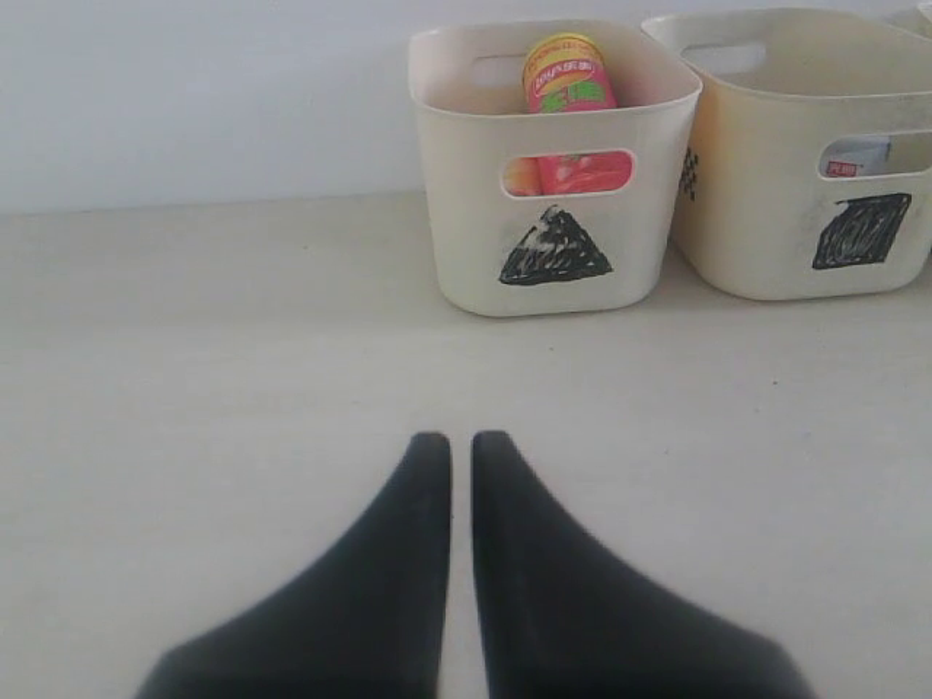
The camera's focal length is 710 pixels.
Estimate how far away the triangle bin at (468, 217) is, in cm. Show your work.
True size ≈ 15.6 cm
Opposite edges: (424, 175), (683, 159)
Size in the image = √((683 − 424)² + (175 − 159)²) = 259 px
Distance from the camera = focal length × true size ÷ size in the image = 710 × 15.6 ÷ 259 = 42.8 cm
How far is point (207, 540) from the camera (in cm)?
34.1
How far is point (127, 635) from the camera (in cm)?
30.2
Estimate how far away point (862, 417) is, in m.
0.378
